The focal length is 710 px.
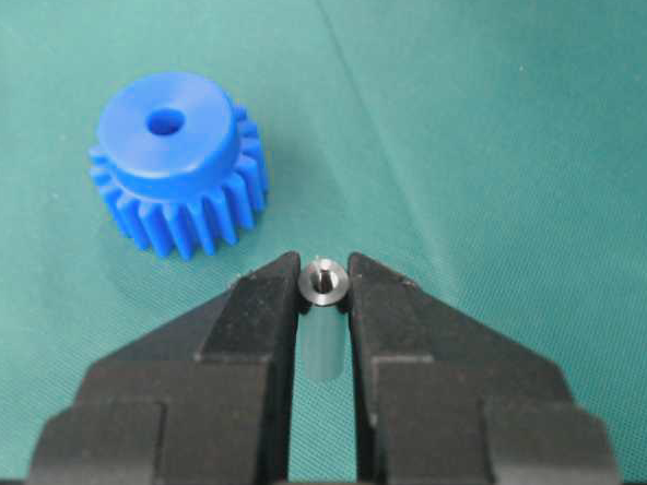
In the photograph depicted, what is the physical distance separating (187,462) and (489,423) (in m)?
0.03

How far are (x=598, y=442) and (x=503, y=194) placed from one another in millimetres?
214

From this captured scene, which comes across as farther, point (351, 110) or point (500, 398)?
point (351, 110)

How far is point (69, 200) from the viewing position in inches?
11.52

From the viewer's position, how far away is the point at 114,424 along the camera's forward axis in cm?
8.0

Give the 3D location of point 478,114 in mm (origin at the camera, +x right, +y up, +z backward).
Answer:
(67, 55, -307)

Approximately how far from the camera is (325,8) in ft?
1.13

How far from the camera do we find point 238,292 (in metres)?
0.12

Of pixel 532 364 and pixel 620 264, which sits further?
pixel 620 264

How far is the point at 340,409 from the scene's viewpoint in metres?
0.24

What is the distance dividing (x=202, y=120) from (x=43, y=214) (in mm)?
85

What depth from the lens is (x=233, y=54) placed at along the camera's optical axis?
1.088ft

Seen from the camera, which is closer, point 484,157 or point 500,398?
point 500,398

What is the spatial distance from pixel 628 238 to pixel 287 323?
0.630 feet

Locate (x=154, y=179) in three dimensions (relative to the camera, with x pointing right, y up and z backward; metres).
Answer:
(-0.058, 0.022, -0.245)

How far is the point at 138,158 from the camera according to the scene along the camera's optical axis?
247 millimetres

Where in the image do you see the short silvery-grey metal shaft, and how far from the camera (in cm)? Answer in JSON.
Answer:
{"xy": [324, 284], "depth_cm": 14.6}

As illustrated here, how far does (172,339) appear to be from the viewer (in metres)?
0.10
